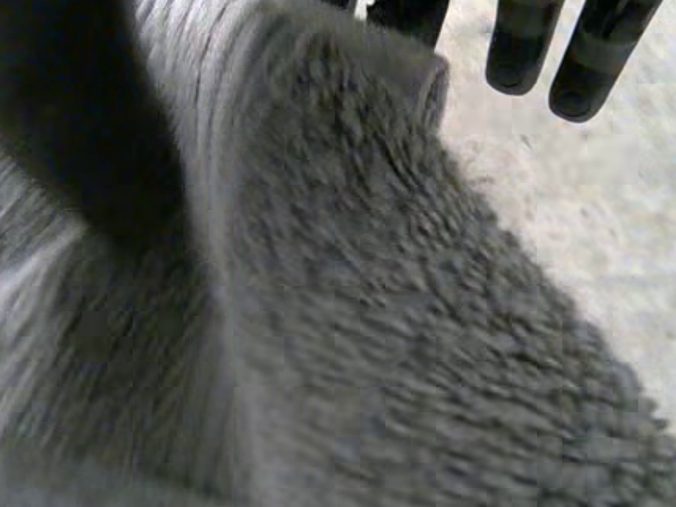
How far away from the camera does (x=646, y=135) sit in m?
0.600

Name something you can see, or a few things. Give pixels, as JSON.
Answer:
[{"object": "cloth", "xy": [383, 356]}]

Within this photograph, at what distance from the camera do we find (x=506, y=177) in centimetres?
61.5

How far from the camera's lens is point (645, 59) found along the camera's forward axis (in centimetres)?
61.1

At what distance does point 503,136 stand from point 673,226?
180 mm

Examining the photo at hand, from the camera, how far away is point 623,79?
611 mm

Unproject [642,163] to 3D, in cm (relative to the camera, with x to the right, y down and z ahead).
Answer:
(29.1, -8.6, 59.7)

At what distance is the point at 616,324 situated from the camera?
1.896ft

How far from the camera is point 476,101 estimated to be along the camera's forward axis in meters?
0.631

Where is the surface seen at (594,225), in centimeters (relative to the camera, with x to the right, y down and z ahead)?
(24.4, -2.7, 59.5)

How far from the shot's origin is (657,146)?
0.597 meters

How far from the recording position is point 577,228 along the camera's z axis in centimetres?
59.7
